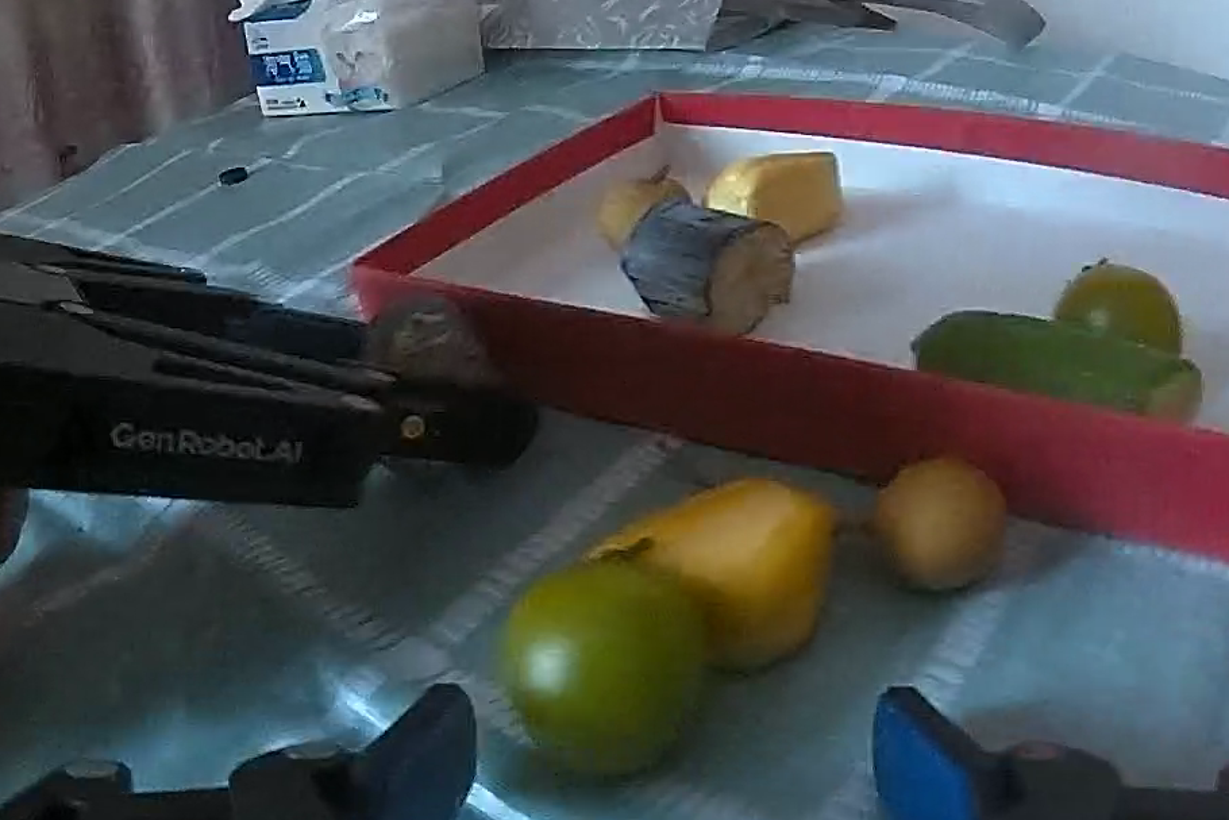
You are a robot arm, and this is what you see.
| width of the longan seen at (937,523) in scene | 0.027 m |
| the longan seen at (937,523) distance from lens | 0.188 m |
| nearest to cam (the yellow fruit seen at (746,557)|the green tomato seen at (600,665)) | The green tomato |
